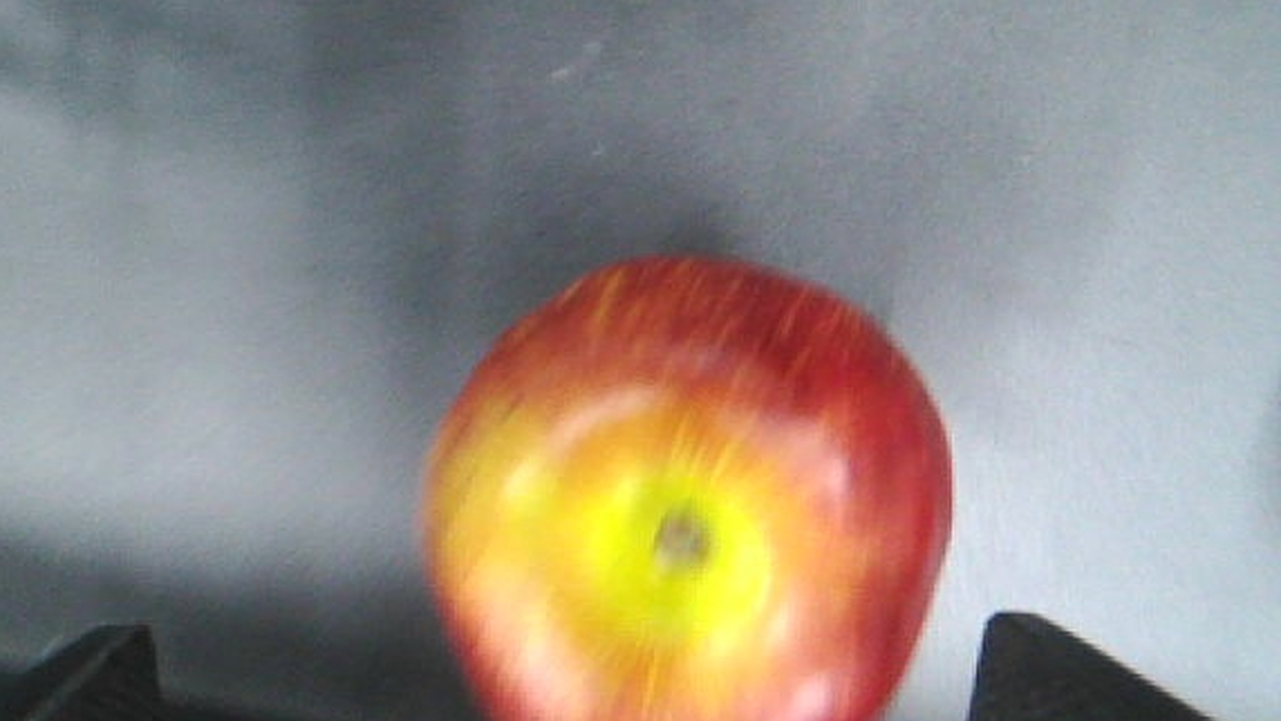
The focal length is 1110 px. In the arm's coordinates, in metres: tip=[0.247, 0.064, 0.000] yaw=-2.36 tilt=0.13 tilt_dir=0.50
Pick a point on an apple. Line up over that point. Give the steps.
Apple: at (688, 534)
Spot straight below the gripper: (584, 625)
Gap right in the picture ~ 0.013 m
Gap up in the picture ~ 0.013 m
Picture right, in the arm's axes = (cos(yaw), sin(yaw)) = (cos(-2.36), sin(-2.36)) = (-0.710, -0.704)
Picture up, in the arm's axes = (-sin(yaw), cos(yaw)) = (0.704, -0.710)
Move = gap right * picture right + gap up * picture up = 0.013 * (-0.710, -0.704) + 0.013 * (0.704, -0.710) = (0.000, -0.018) m
Goal = tip + move = (0.247, 0.064) + (0.000, -0.018) = (0.247, 0.046) m
Distance to move = sqrt(0.000**2 + (-0.018)**2) = 0.018 m
Lined up before moving (within 0.02 m)? 0.018 < 0.02, so yes
